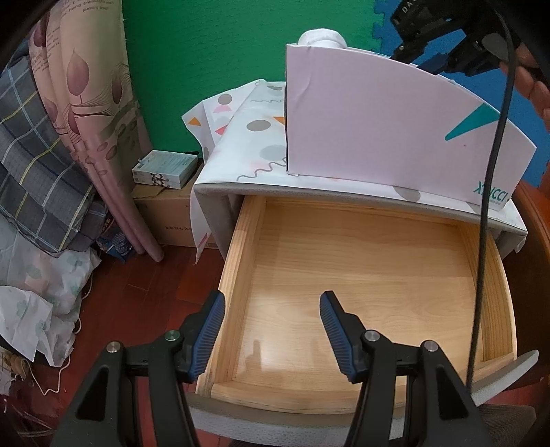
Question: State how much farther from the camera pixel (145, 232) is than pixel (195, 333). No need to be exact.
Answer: 47 centimetres

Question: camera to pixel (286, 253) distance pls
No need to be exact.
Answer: 30 centimetres

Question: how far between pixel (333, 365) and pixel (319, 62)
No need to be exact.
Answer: 29 centimetres

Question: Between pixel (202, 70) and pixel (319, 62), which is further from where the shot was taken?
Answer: Pixel (202, 70)

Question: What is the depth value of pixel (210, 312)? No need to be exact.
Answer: 9 centimetres

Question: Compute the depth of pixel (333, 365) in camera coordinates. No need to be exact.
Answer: 21 centimetres

